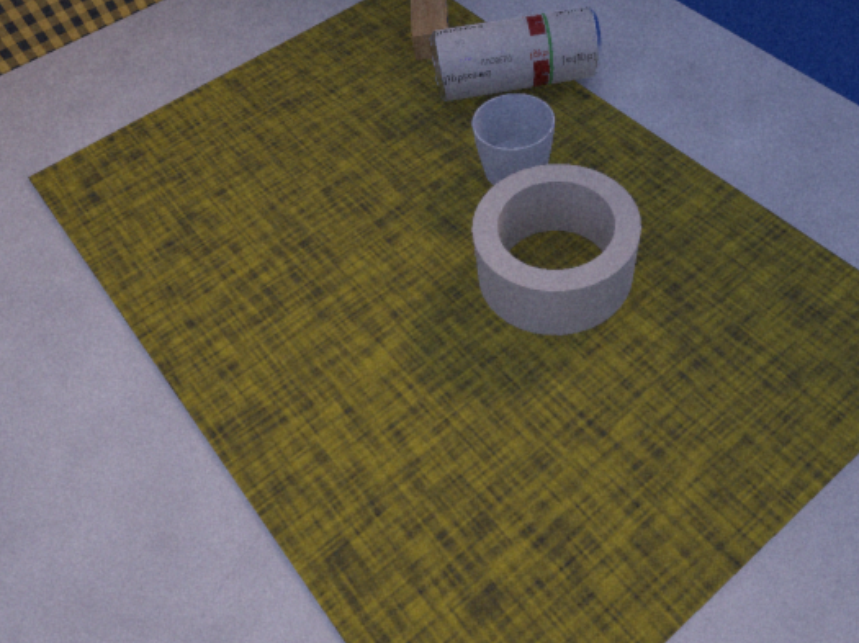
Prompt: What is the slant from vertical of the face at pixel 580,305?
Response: 0 deg.

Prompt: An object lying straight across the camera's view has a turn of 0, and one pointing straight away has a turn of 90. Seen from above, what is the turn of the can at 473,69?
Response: 6 deg.

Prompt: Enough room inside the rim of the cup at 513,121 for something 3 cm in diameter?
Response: Yes.

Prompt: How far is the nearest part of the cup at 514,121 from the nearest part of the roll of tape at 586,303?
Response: 2 cm.

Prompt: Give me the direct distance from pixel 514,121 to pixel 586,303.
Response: 19 cm.

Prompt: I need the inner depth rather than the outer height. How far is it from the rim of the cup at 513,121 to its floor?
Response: 4 cm.

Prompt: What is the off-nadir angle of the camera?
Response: 36 deg.

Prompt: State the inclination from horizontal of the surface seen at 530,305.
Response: 90 deg.

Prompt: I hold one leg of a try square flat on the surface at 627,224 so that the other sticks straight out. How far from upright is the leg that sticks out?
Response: 0 deg.

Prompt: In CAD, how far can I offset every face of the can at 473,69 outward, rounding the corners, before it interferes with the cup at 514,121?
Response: 5 cm.

